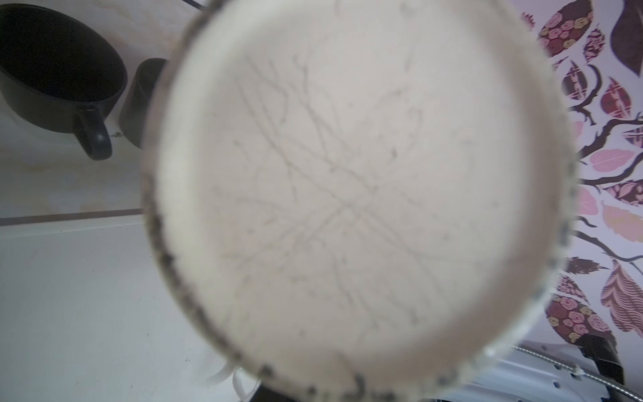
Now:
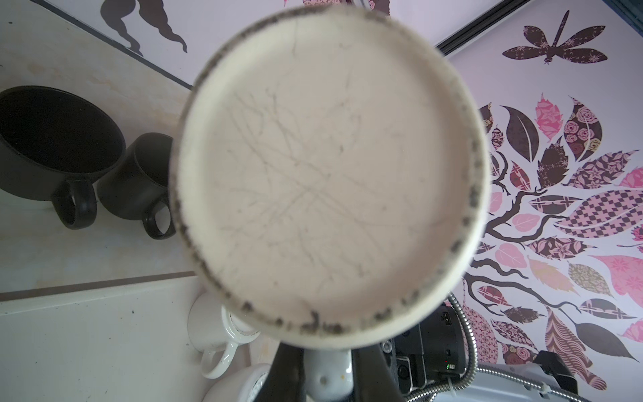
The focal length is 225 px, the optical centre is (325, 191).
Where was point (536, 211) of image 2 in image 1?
[631, 146]
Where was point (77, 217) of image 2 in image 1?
[94, 148]
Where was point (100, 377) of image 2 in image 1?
[148, 285]
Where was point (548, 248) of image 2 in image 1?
[635, 192]
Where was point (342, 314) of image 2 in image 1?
moved
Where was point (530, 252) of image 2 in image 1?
[607, 197]
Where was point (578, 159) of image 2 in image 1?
out of view
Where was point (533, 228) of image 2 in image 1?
[620, 167]
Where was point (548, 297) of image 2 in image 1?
[618, 249]
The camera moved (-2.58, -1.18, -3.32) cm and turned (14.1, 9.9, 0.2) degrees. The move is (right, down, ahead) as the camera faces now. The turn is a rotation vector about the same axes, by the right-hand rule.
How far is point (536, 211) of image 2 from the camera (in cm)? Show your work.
Same point in image 1: (631, 146)
Lens distortion: small
With the camera's turn undone = (631, 146) rotated by (-14.1, -9.9, -0.2) degrees = (537, 204)
Shift in y = 204 - 211 = -7 px, too small to triangulate
Estimated depth ≈ 57.1 cm
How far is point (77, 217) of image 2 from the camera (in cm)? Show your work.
Same point in image 1: (94, 148)
Lens distortion: small
With the camera's turn undone = (94, 148) rotated by (-14.1, -9.9, -0.2) degrees = (2, 202)
Shift in x = 2 - 77 = -75 px
Pixels from centre = 2 - 325 = -323 px
Depth = (focal length * move right - pixels from centre * move ahead) / shift = (225 * (-2.58) - (-323) * (-3.32)) / (-75) = (-580.5 - 1072.36) / (-75) = -1652.86 / (-75) = 22.0 cm
